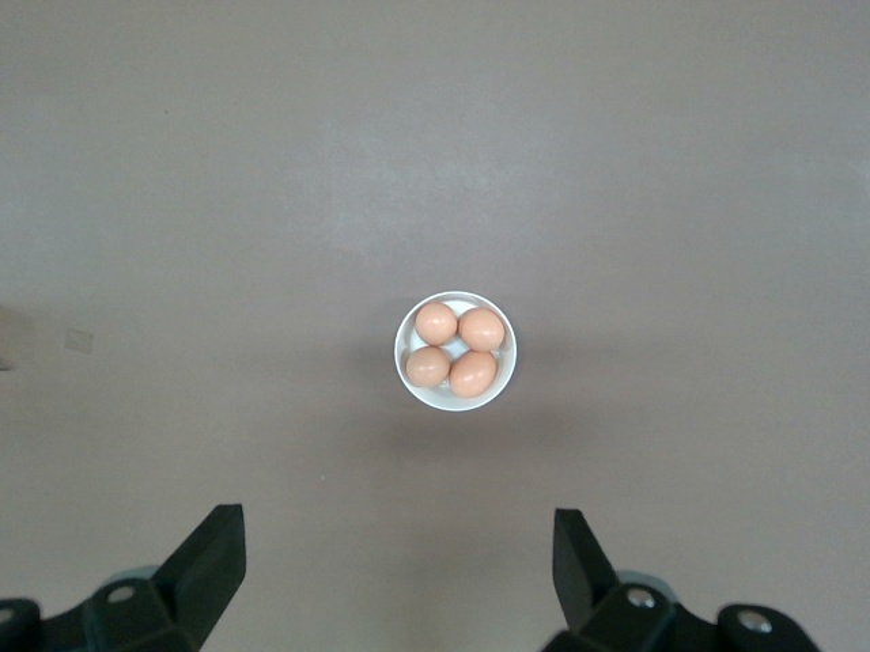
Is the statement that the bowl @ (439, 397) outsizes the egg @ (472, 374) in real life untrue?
No

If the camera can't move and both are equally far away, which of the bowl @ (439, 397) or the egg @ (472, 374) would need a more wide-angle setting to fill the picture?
The bowl

